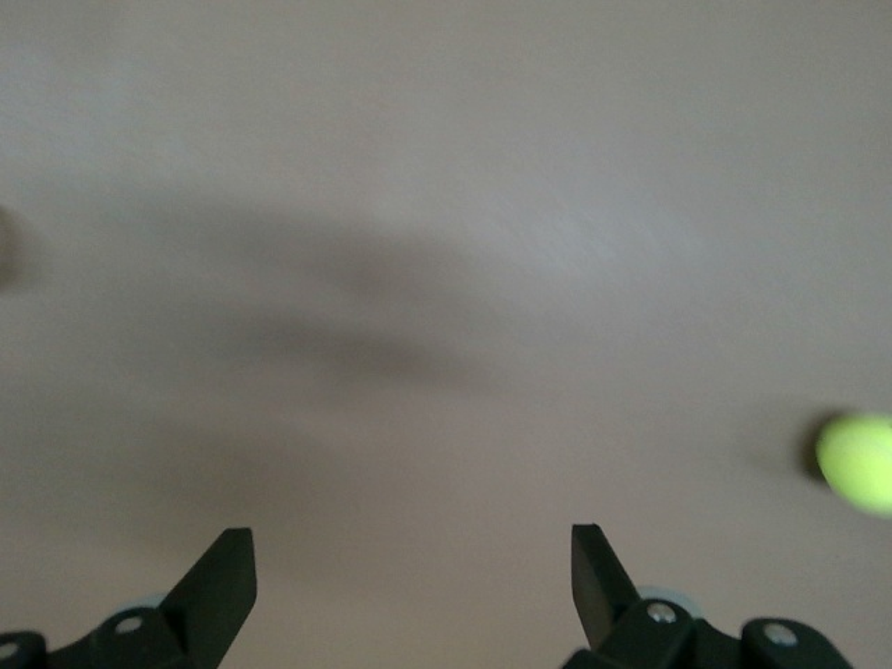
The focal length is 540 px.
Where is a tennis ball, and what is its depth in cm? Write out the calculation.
Location: (853, 442)
Opposite edges: (854, 414), (854, 505)
Span in pixels = 505 - 414 = 91 px
Physical span ≈ 6.5 cm
Distance from the camera = focal length × physical span / span in pixels = 540 × 6.5 / 91 = 38.6 cm
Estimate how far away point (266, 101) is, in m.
0.39
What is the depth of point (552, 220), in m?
0.39
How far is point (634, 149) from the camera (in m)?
0.38
